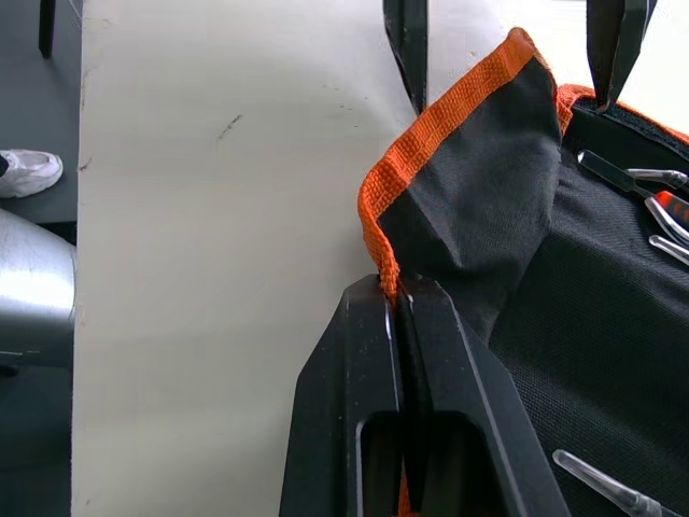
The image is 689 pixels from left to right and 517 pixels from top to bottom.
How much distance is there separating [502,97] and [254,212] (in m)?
0.089

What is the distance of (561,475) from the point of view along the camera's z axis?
0.087m

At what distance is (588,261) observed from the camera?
0.396ft

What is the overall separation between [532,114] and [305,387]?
0.117 meters

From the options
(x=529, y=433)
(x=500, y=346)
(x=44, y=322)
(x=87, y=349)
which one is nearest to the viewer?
(x=529, y=433)

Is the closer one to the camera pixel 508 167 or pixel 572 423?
pixel 572 423

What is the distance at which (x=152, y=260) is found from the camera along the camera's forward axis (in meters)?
0.096

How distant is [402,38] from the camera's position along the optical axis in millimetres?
152

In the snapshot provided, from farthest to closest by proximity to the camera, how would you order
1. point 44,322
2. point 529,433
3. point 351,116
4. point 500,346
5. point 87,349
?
1. point 44,322
2. point 351,116
3. point 500,346
4. point 87,349
5. point 529,433

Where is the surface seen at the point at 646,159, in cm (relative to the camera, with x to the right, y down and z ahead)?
(12.4, -3.9, 17.0)

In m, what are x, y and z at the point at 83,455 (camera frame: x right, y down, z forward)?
(-0.045, 0.035, 0.072)

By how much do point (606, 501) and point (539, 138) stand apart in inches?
3.94

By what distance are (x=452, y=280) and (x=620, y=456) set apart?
5.4 cm

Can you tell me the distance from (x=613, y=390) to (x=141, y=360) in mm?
110

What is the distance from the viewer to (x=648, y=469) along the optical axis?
9.3cm

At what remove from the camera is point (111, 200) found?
0.333ft

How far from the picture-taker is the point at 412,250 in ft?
0.341

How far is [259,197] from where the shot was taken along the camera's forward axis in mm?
109

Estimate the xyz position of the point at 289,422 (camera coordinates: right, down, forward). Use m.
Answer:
(-0.010, 0.030, 0.076)

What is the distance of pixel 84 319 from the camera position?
8.5 cm

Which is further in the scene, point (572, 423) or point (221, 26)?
point (221, 26)

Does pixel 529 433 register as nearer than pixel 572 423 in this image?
Yes

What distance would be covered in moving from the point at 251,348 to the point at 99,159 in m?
0.065
